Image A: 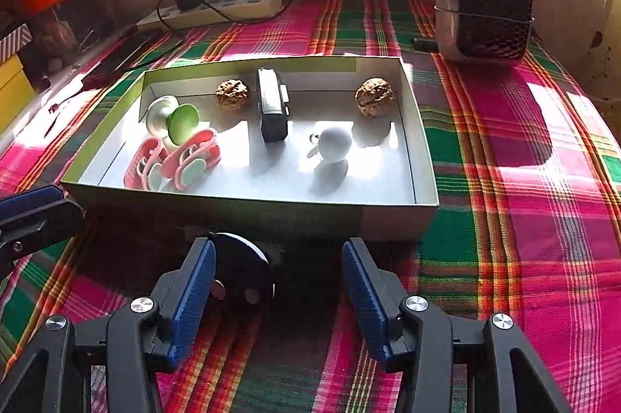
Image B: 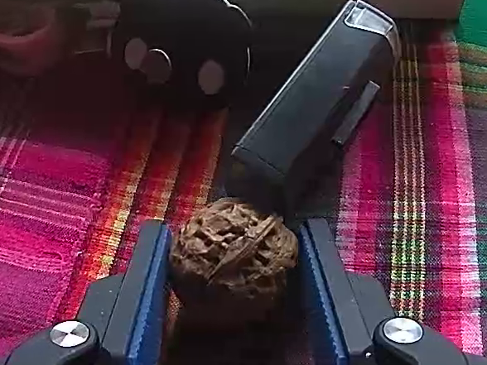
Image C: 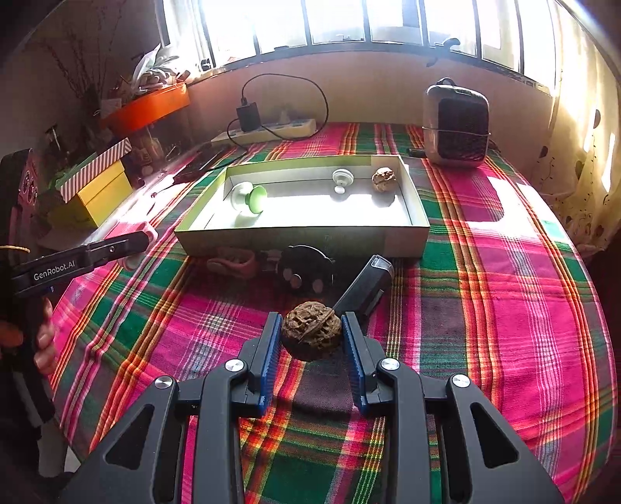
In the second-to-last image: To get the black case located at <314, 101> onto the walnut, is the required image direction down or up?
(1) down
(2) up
1
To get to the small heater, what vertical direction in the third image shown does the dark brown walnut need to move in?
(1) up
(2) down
1
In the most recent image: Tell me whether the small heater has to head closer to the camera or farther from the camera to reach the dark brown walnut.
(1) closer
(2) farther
1
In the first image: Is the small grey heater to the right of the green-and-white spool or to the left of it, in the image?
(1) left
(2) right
2
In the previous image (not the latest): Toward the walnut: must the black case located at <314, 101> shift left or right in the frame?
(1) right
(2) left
2
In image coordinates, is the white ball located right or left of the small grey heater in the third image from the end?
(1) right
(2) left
2
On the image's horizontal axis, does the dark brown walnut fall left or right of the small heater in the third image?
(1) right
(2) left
2
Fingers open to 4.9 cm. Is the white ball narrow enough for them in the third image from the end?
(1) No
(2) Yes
2
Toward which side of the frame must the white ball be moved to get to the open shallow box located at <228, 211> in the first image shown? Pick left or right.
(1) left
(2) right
1
